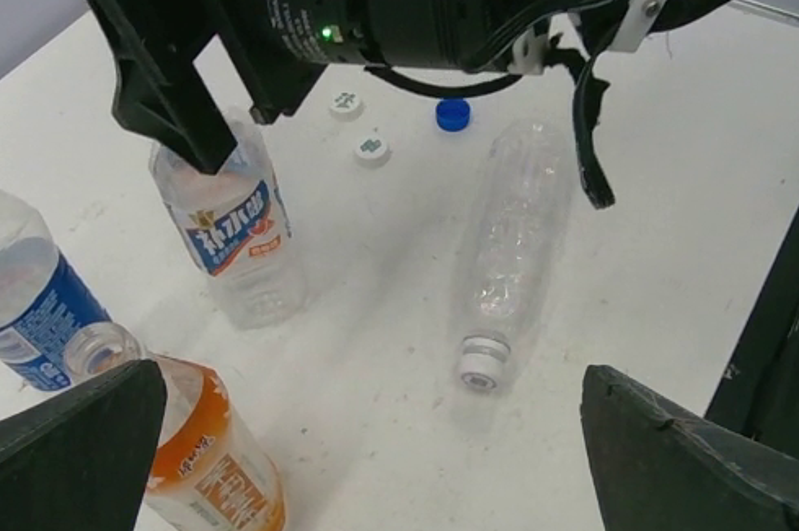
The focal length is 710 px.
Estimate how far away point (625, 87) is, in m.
0.631
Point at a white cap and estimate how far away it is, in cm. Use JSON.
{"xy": [481, 368], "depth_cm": 46.2}
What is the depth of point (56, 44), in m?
0.708
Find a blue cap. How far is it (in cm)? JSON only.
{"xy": [447, 118], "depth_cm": 61.3}
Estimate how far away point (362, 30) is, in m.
0.260
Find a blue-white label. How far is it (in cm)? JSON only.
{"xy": [25, 344], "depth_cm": 38.8}
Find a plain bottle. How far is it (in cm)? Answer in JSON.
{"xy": [511, 246], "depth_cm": 54.7}
